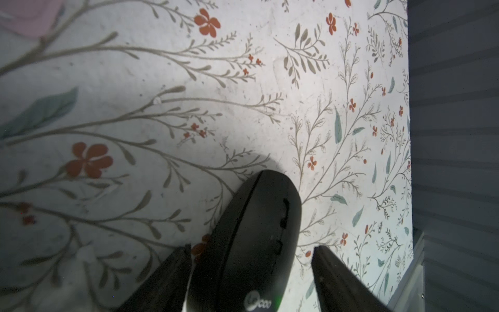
How far must I translate sideways so my jaws align with the black mouse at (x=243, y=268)? (in cm) Tell me briefly.

Something like 0.3cm left.

